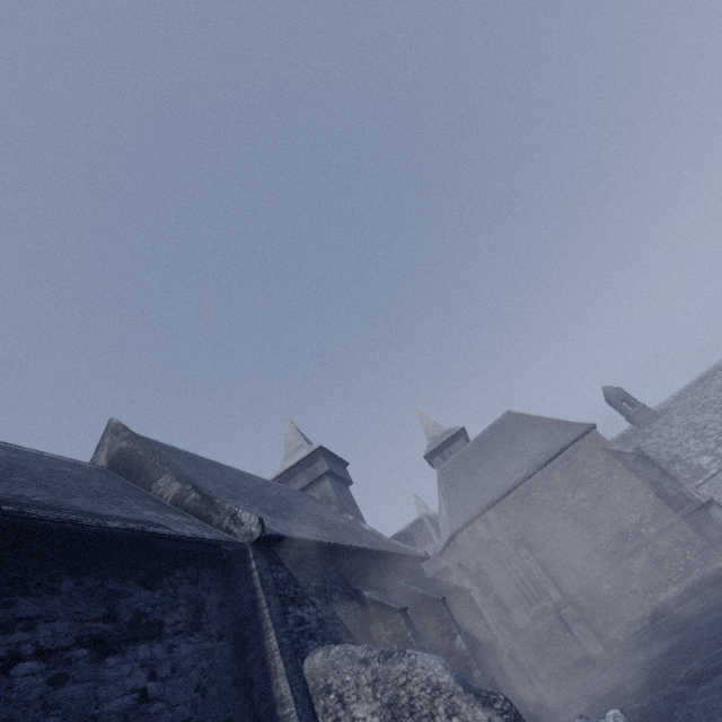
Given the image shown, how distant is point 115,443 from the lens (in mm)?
11516

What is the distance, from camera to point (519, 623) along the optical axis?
1831 cm

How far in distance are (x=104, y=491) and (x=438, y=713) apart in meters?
7.59

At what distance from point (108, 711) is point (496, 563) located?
2008cm

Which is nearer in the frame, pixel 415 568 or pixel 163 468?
pixel 163 468

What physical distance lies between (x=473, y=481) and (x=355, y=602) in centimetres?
1524

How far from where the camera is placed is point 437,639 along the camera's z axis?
1252 cm

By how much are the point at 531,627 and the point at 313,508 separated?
12.5 metres

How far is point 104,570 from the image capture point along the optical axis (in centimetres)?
552

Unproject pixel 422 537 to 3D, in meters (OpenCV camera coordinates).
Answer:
(4.86, 13.97, 28.56)

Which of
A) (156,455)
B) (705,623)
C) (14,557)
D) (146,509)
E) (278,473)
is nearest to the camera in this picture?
(14,557)

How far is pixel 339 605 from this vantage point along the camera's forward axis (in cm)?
925

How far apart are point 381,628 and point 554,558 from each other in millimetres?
13304

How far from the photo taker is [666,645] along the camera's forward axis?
42.5 feet

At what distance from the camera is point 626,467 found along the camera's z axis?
719 inches

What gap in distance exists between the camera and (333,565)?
10359 mm

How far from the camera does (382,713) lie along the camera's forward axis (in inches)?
231

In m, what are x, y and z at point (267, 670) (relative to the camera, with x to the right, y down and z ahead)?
(-1.66, 5.53, 6.45)

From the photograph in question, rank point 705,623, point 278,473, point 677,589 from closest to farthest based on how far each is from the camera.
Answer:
point 705,623
point 677,589
point 278,473

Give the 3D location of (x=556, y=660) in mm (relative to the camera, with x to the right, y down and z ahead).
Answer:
(9217, 14105, 17000)

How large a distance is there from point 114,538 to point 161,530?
0.70 m

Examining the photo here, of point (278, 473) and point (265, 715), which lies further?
point (278, 473)

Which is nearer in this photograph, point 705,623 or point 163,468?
point 163,468
